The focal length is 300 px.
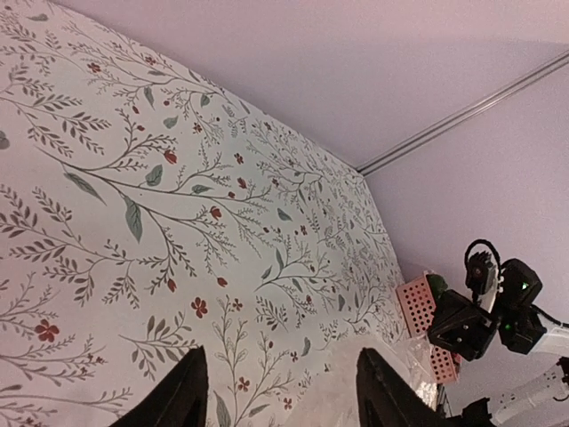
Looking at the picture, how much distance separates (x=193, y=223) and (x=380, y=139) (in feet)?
2.211

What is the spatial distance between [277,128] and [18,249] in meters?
0.465

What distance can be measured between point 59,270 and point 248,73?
399 millimetres

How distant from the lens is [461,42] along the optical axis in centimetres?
48.9

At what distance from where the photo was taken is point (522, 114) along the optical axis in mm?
687

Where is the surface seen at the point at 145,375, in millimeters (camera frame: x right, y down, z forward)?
(-93, 114, 172)

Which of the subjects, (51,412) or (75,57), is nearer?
(51,412)

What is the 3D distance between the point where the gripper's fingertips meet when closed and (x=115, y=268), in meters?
0.157

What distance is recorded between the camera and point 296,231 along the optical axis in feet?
1.402

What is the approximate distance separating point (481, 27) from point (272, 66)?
44.9cm

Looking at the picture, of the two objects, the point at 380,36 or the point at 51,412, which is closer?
the point at 51,412

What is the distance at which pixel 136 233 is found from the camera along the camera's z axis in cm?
22.1

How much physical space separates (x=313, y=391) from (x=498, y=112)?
91.4cm

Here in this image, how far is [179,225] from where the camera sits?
10.32 inches

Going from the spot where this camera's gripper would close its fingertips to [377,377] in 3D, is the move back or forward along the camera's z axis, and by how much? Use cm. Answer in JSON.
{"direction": "back", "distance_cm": 2.0}

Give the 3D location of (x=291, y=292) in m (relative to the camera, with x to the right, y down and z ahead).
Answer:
(0.011, 0.099, 0.353)

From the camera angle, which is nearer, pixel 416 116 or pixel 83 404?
pixel 83 404

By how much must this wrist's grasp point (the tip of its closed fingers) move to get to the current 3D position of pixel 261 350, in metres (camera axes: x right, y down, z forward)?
(-0.019, 0.085, 0.177)

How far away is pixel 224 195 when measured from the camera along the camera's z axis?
33.4 centimetres

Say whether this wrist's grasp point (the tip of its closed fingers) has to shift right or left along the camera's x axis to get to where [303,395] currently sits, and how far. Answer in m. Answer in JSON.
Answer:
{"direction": "right", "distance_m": 0.023}

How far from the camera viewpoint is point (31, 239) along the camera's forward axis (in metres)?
0.148

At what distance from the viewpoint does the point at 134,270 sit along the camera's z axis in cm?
20.6

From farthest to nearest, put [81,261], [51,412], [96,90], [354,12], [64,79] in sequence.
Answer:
[354,12]
[96,90]
[64,79]
[81,261]
[51,412]

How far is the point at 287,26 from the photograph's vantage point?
1.258ft

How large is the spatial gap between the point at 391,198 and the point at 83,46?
88.7 centimetres

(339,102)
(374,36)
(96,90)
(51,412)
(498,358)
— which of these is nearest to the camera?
(51,412)

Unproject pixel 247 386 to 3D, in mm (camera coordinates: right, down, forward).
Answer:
(-30, 157, 236)
